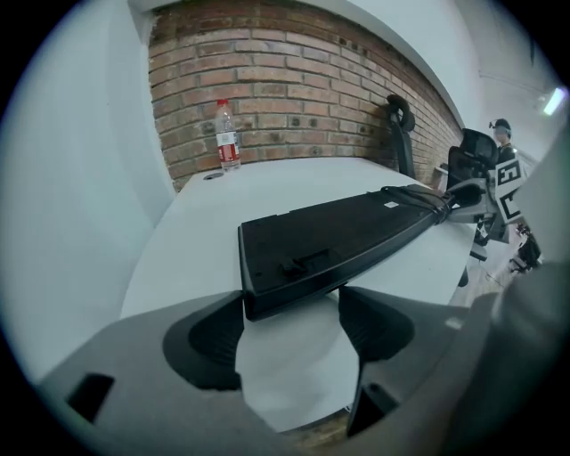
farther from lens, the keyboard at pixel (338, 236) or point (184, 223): point (184, 223)
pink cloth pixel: No pink cloth in view.
